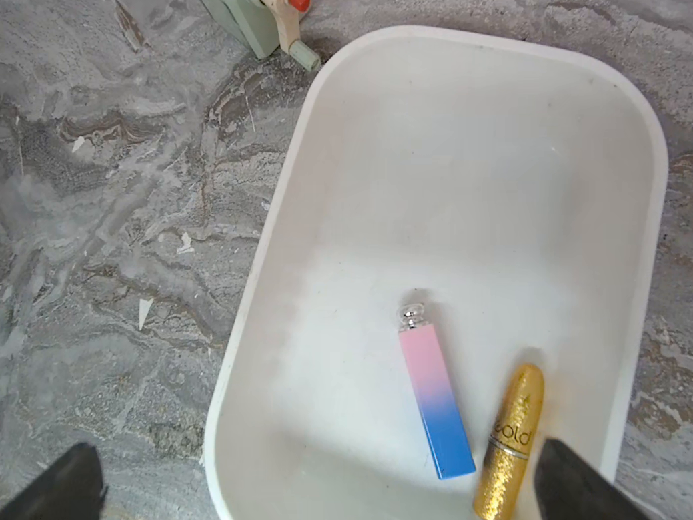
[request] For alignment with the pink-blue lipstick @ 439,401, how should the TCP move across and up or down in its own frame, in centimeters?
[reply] Right 5.9 cm / down 10.1 cm.
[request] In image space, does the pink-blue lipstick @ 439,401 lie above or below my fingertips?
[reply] Above.
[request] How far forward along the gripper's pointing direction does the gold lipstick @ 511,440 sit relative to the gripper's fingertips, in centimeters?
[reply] Around 9.4 cm.
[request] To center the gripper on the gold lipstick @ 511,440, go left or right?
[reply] Right.
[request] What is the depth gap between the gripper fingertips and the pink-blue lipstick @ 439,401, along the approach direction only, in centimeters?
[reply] Around 10.8 cm.
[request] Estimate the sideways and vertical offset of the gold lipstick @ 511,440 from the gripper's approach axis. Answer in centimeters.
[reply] Right 9.5 cm / down 11.1 cm.
